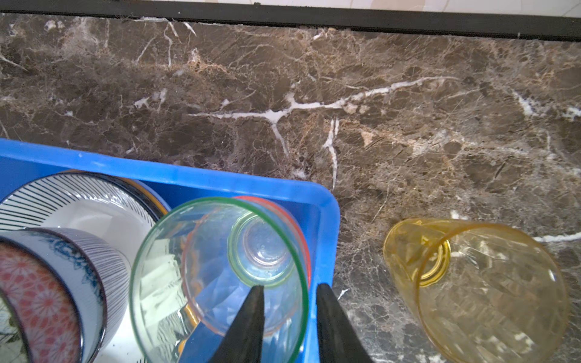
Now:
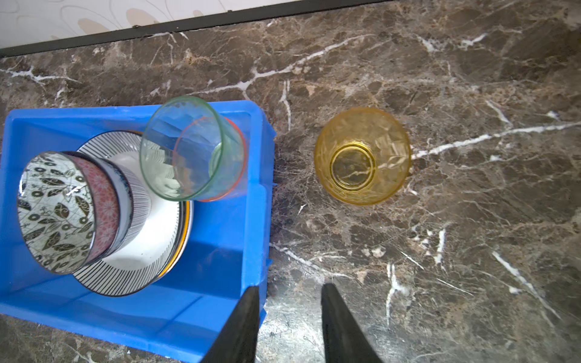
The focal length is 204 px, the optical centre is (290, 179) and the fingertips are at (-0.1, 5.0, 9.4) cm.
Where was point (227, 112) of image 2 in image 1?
[283, 198]
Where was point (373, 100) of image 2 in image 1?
[449, 166]
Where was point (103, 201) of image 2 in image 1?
[52, 340]
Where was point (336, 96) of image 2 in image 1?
[401, 153]
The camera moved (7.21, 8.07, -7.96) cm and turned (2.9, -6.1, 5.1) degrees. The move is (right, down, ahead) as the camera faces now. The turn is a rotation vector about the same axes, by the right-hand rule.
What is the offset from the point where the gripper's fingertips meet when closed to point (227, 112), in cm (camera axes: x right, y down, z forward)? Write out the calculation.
Match in image 1: (283, 198)
Lens distortion: small
Corrected for the turn = (283, 198) rotated by (-2.9, 6.1, -5.1) degrees = (307, 208)
Parallax in y = 208 - 112 = 96 px
Pixels from centre = 208 - 179 = 29 px
Depth = (focal length · move down - pixels from centre · move ahead) / parallax = (204 · 8.07 - 29 · (-7.96)) / 96 = (1646.28 - (-230.84)) / 96 = 1877.12 / 96 = 19.6 cm
Right of the camera ≈ -6.1 cm
Down from the camera ≈ -6.0 cm
Offset = (right, down, depth) - fingertips = (-6.1, -6.0, 19.6) - (-0.1, 5.0, 9.4) = (-6.0, -11.0, 10.2) cm
Would closing now pinch that exact spot? no
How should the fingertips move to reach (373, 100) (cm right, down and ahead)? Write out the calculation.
Match in image 1: (449, 166)
Lens distortion: small
Corrected for the turn = (449, 166) rotated by (-2.9, 6.1, -5.1) degrees = (485, 159)
Parallax in x = 485 - 373 = 112 px
Pixels from centre = 485 - 290 = 195 px
Depth = (focal length · move right - pixels from centre · move ahead) / parallax = (204 · 7.21 - 195 · (-7.96)) / 112 = (1470.84 - (-1552.2)) / 112 = 3023.04 / 112 = 27.0 cm
Right of the camera ≈ 11.0 cm
Down from the camera ≈ -9.7 cm
Offset = (right, down, depth) - fingertips = (11.0, -9.7, 27.0) - (-0.1, 5.0, 9.4) = (11.1, -14.7, 17.6) cm
Would closing now pinch that exact spot? no
